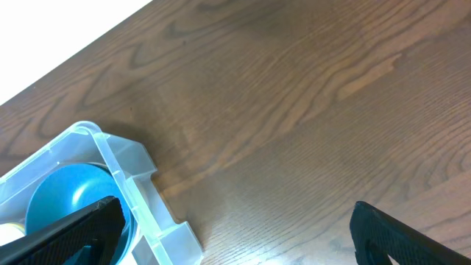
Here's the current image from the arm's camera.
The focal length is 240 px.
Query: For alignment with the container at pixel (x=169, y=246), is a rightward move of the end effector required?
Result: no
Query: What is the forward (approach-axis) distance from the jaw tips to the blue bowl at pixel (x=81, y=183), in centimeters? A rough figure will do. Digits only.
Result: 25
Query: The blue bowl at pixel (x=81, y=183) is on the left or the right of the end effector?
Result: left
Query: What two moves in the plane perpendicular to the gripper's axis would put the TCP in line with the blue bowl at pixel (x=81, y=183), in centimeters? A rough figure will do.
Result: left by 25, down by 17
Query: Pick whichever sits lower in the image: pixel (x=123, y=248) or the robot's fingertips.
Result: pixel (x=123, y=248)
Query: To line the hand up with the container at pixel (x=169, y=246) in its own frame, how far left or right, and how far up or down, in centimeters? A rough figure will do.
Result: left by 8, down by 20
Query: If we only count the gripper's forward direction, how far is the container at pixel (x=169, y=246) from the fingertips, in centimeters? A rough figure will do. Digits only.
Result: 15
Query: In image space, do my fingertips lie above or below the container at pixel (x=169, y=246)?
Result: above
